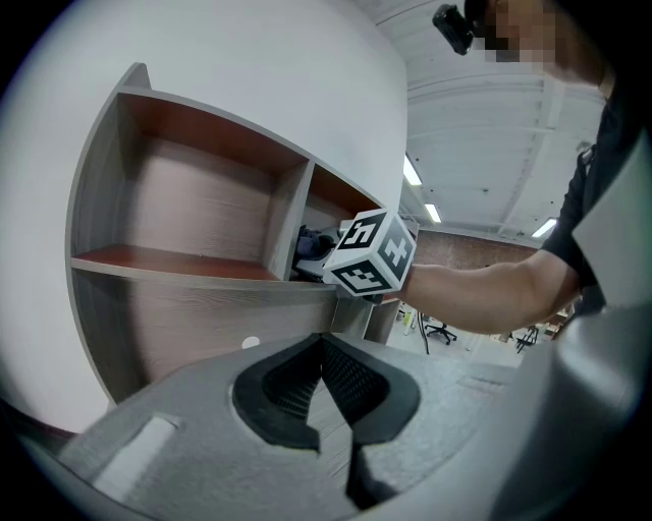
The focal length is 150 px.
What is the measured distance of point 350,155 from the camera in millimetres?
465

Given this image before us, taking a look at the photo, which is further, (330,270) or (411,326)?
(411,326)

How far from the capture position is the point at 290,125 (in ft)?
1.038

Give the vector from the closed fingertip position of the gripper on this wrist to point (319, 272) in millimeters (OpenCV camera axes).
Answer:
(-16, -34, 113)

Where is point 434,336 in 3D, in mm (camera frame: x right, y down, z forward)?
(2132, 1516, 2436)

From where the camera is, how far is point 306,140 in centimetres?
35.4

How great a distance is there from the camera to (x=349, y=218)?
1.671 feet

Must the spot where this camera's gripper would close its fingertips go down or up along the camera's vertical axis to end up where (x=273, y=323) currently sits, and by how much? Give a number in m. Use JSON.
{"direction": "down", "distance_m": 0.128}

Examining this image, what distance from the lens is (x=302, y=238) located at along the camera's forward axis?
0.246 m

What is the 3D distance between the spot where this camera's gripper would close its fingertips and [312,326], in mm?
432

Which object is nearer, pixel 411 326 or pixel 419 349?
pixel 419 349

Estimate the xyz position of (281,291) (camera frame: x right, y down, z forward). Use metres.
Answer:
(-0.115, 0.088, 0.397)

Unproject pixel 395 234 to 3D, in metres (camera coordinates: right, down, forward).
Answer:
(0.073, -0.025, 0.148)

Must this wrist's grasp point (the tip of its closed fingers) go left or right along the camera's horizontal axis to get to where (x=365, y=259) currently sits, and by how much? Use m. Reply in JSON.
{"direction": "right", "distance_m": 0.029}

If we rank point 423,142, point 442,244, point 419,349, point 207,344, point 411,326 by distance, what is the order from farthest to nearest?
point 442,244 > point 411,326 > point 419,349 > point 423,142 > point 207,344

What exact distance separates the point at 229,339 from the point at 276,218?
321 mm

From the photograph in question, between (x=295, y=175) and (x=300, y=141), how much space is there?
0.183m

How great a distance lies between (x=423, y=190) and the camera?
3070 millimetres

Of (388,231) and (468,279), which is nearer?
(388,231)

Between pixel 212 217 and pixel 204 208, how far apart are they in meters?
0.024

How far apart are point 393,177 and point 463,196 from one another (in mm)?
3498

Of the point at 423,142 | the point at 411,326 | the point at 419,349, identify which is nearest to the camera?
the point at 423,142

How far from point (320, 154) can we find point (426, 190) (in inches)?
148.12

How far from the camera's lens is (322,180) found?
0.302 meters

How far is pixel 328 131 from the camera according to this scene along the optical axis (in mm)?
388

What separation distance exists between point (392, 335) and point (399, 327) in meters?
0.402

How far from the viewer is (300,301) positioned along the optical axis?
1.460ft
